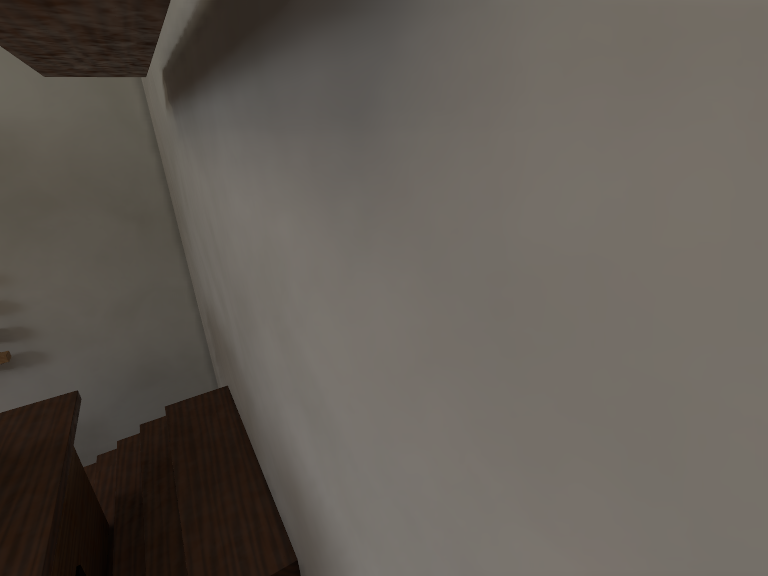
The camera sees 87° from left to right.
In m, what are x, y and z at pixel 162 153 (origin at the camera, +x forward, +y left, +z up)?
(1.870, 1.032, 0.626)

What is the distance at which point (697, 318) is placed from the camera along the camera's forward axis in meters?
0.107

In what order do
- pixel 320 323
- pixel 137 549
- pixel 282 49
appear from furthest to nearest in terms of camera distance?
pixel 137 549 → pixel 320 323 → pixel 282 49

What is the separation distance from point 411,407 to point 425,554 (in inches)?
5.10

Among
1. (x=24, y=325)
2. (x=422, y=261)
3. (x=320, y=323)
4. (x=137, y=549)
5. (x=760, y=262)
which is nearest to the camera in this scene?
(x=760, y=262)

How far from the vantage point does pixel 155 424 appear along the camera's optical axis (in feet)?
5.697

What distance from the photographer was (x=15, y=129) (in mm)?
1744

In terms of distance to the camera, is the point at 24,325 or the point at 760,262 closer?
the point at 760,262

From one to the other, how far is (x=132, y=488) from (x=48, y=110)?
1665 millimetres

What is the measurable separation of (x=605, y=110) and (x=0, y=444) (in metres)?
1.676

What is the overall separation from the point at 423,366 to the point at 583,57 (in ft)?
0.562

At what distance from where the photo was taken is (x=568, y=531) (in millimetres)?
168

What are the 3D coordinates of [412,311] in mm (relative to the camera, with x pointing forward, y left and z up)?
(236, -17, -14)

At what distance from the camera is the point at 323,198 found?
31.3cm

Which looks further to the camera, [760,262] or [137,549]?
[137,549]

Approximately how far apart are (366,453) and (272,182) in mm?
287

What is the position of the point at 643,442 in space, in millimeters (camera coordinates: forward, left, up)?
(129, -84, -50)

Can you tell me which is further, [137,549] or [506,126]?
[137,549]

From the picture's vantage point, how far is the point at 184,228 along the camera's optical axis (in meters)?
1.783

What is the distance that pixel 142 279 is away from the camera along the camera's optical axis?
2.175 m

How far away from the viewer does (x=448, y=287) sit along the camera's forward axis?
0.200 meters

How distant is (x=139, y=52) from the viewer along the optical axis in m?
0.740

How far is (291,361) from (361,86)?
1.322ft
